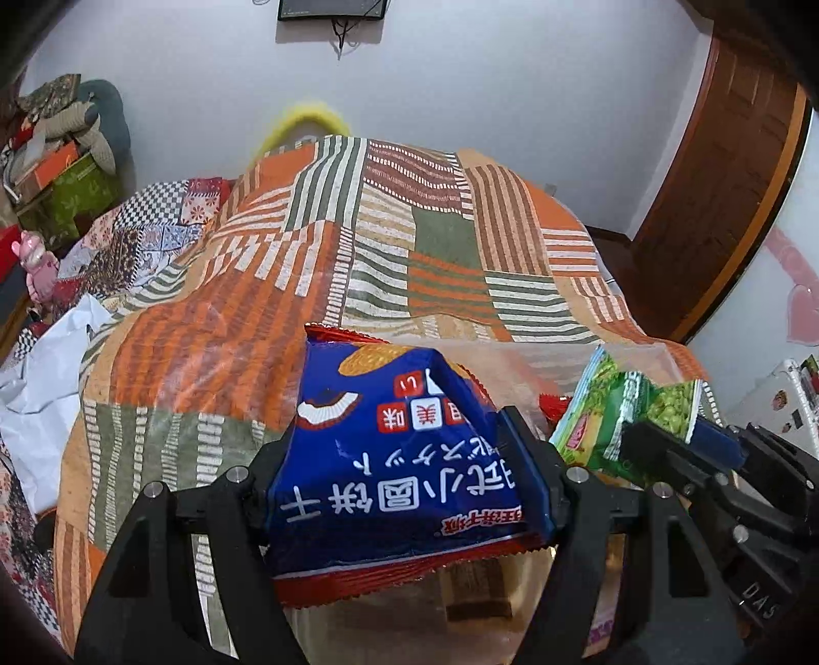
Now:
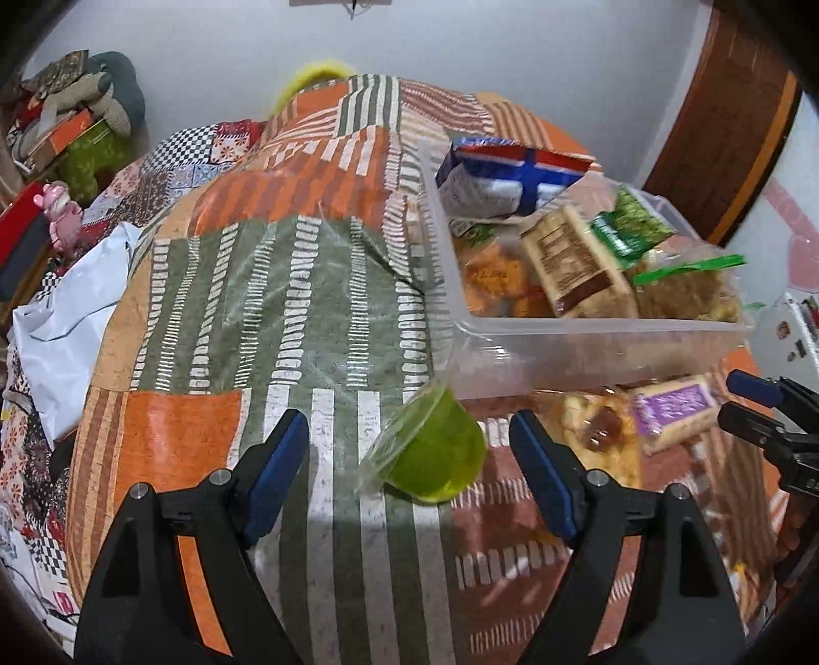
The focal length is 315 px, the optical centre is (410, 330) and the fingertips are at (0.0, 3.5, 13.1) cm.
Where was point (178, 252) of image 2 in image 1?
[104, 418]
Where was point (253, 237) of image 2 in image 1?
[159, 432]
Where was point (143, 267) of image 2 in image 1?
[79, 423]
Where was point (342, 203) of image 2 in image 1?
[244, 397]
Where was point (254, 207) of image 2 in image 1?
[160, 388]
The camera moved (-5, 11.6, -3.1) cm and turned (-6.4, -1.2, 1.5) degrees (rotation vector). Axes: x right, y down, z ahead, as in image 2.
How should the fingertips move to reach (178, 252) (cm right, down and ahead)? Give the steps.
In image 1: (104, 418)
Lens distortion: too large to triangulate
Depth: about 18.8 cm
Right of the camera: about -17.8 cm
Down from the camera: about -6.0 cm
From the fingertips = (right, down, depth) - fingertips = (-17.8, -6.0, 18.8) - (0.0, 3.5, 13.1) = (-17.8, -9.5, 5.7) cm
Between the fingers? no
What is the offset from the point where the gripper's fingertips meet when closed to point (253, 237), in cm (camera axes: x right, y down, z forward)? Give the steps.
In image 1: (159, 432)
Lens distortion: too large to triangulate
Depth: about 18.7 cm
Right of the camera: about -10.6 cm
Down from the camera: about -6.3 cm
From the fingertips = (right, down, depth) - fingertips = (-10.6, -6.3, 18.7) - (0.0, 3.5, 13.1) = (-10.6, -9.8, 5.6) cm
Between the fingers? no
